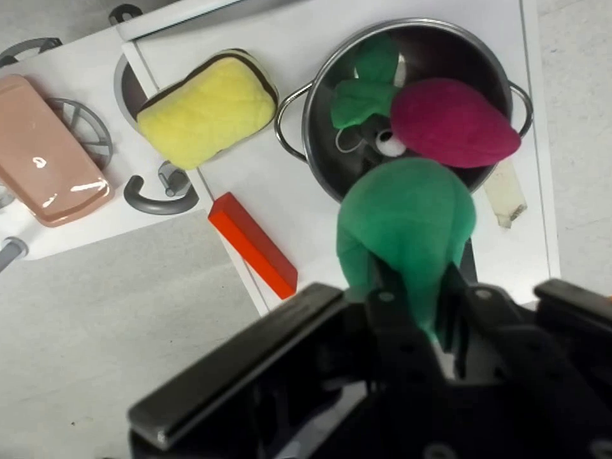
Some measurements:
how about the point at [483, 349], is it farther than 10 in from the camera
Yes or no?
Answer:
no
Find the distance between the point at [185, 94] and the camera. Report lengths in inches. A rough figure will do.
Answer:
Somewhere near 11 in.
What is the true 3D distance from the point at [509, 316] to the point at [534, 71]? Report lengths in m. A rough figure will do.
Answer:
~0.24 m
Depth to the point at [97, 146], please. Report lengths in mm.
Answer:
Maybe 725 mm.
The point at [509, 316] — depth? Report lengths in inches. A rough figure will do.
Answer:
5 in.
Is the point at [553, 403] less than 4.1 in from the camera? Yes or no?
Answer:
yes
